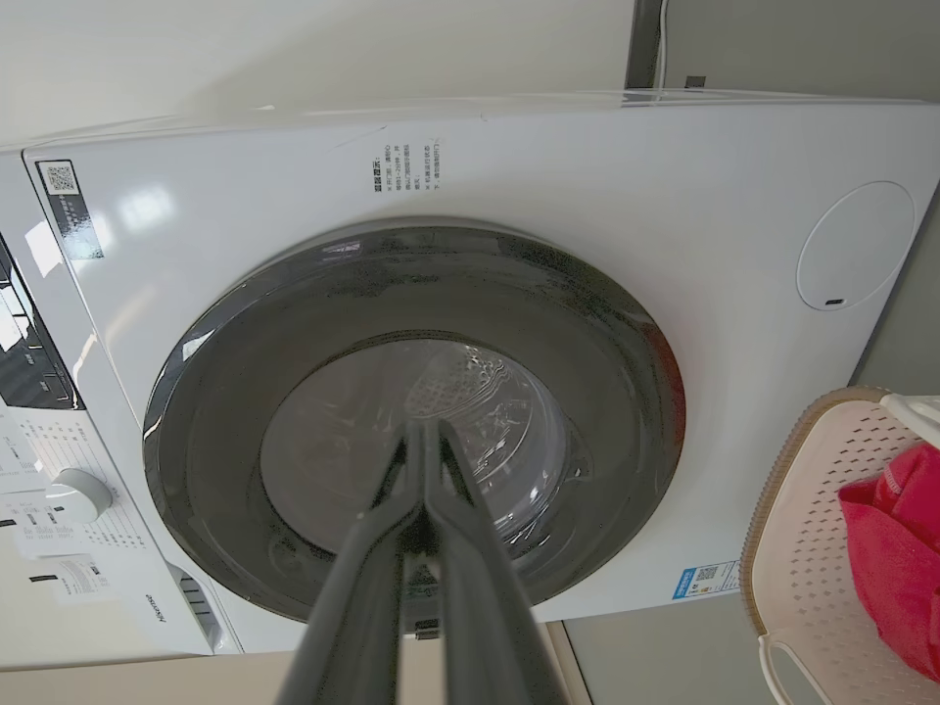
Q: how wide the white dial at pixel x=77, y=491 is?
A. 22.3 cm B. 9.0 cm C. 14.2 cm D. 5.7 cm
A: D.
